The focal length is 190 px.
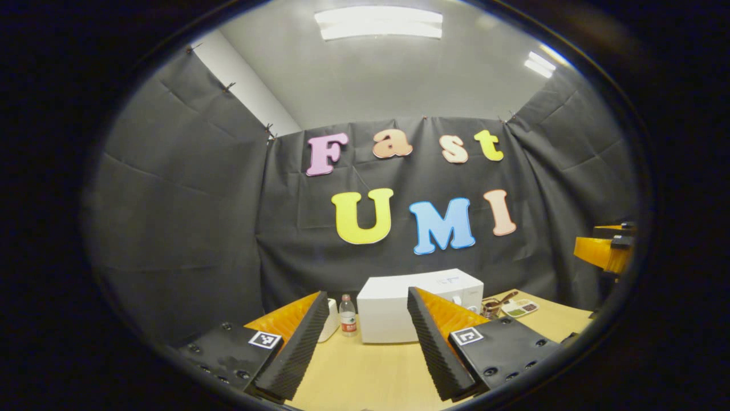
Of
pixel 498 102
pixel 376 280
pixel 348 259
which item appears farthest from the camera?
pixel 498 102

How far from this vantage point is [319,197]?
1058mm

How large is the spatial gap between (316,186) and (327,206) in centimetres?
17.8

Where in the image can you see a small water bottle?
(347, 315)

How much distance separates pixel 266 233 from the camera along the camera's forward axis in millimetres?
960

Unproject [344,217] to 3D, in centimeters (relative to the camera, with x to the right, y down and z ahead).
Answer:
(-11.7, 5.6, 99.0)

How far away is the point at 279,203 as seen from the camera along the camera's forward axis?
103.2cm

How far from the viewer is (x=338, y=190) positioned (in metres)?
1.064

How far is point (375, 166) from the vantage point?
1.095 m

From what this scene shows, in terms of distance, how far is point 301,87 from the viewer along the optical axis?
1904 mm

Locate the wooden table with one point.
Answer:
[370, 377]

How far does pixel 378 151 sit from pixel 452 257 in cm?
85.3

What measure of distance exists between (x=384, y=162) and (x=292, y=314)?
109.1 cm

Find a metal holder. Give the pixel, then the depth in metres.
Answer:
(491,307), 0.490 metres

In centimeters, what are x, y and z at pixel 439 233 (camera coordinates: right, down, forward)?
(40.6, 15.4, 92.7)

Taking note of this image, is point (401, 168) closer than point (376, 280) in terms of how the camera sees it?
No

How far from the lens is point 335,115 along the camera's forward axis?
2.549 metres

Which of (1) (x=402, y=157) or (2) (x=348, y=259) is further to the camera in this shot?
(1) (x=402, y=157)

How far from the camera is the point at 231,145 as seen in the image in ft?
2.716

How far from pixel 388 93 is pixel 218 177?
8.018 ft

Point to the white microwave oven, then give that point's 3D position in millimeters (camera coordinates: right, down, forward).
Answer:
(399,305), at (110, 360, 509)

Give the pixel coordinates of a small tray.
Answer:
(519, 308)
